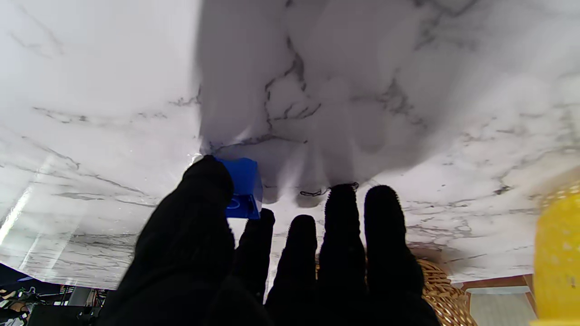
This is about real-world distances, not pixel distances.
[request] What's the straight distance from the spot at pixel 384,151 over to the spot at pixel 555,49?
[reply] 6.5 centimeters.
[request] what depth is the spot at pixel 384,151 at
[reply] 12.2 centimeters.
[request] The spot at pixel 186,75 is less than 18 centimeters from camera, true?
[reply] Yes.
